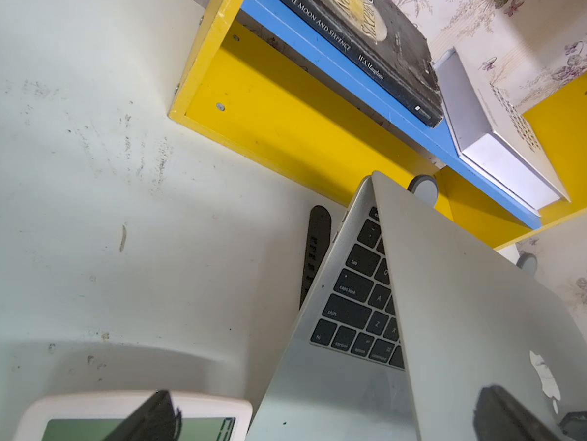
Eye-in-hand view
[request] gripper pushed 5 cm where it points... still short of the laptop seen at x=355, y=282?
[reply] Yes.
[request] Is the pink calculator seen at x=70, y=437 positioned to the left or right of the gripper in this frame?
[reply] Left.
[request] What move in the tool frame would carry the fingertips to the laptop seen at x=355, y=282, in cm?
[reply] Right: 1.6 cm, then down: 4.9 cm, then forward: 11.6 cm.
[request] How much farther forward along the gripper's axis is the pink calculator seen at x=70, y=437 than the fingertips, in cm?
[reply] 3.9 cm.
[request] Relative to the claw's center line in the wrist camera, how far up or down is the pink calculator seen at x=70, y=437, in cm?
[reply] Down: 8.0 cm.
